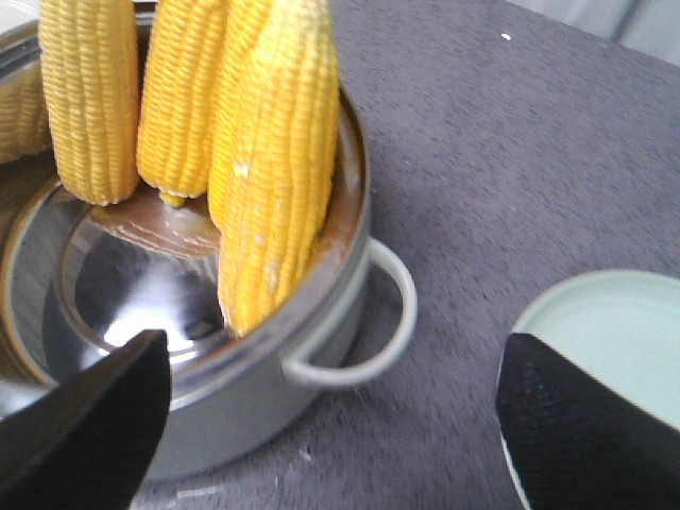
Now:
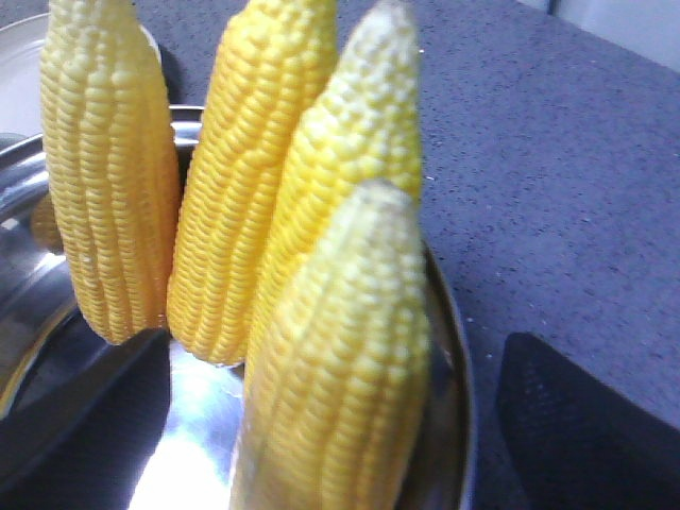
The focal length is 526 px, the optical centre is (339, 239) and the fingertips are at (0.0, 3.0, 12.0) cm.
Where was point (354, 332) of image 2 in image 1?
[300, 45]
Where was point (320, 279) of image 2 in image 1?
[277, 21]
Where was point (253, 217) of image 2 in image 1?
[207, 51]
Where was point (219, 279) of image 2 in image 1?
[184, 109]
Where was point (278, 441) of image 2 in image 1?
[263, 134]
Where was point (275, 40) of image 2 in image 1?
out of view
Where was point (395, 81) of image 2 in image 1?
out of view
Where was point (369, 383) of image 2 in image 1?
[310, 74]
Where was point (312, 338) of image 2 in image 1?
[278, 56]
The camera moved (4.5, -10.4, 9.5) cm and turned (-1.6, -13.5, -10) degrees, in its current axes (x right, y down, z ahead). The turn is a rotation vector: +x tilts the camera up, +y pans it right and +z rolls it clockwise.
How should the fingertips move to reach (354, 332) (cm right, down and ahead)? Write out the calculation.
Match in image 1: (300, 45)
Lens distortion: small
Corrected for the turn = (300, 45) rotated by (1.6, 13.5, 10) degrees = (461, 32)
Disparity in y = 32 - 332 = -300 px
Pixels from centre = 32 - 239 = -207 px
Depth = (focal length × move down - pixels from centre × move ahead) / disparity = (526 × (-10.4) - (-207) × 9.5) / (-300) = (-5470.4 - (-1966.5)) / (-300) = -3503.9 / (-300) = 11.7 cm
Right of the camera = (x - centre x) × depth / focal length = (354 - 339) × 11.7 / 526 = 0.3 cm
Down from the camera = (y - centre y) × depth / focal length = (332 - 239) × 11.7 / 526 = 2.1 cm
Offset = (right, down, depth) - fingertips = (0.3, 2.1, 11.7) - (0.0, 3.0, 12.0) = (0.3, -0.9, -0.3) cm
Would closing now pinch that exact spot? maybe
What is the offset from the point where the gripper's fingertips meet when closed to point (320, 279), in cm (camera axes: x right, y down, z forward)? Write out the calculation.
Match in image 1: (277, 21)
Lens distortion: small
Corrected for the turn = (277, 21) rotated by (1.6, 13.5, 10) degrees = (442, 5)
Disparity in y = 5 - 279 = -274 px
Pixels from centre = 5 - 239 = -234 px
Depth = (focal length × move down - pixels from centre × move ahead) / disparity = (526 × (-10.4) - (-234) × 9.5) / (-274) = (-5470.4 - (-2223)) / (-274) = -3247.4 / (-274) = 11.9 cm
Right of the camera = (x - centre x) × depth / focal length = (320 - 339) × 11.9 / 526 = -0.4 cm
Down from the camera = (y - centre y) × depth / focal length = (279 - 239) × 11.9 / 526 = 0.9 cm
Offset = (right, down, depth) - fingertips = (-0.4, 0.9, 11.9) - (0.0, 3.0, 12.0) = (-0.4, -2.1, -0.1) cm
Would closing now pinch that exact spot? no
